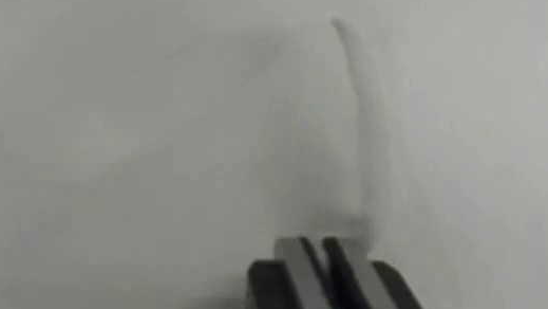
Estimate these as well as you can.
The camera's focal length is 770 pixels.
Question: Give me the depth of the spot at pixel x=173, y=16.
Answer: Roughly 234 millimeters

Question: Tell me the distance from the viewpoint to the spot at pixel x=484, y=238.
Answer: Roughly 312 millimeters

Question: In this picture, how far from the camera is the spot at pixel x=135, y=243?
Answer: Roughly 245 millimeters

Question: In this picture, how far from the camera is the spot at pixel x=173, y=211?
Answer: Roughly 249 millimeters

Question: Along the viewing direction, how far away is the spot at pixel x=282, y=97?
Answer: Roughly 257 millimeters

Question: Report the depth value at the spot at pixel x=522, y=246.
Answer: Roughly 322 millimeters

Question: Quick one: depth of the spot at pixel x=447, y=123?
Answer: Roughly 290 millimeters

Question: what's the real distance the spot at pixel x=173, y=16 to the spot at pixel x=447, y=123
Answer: Roughly 111 millimeters

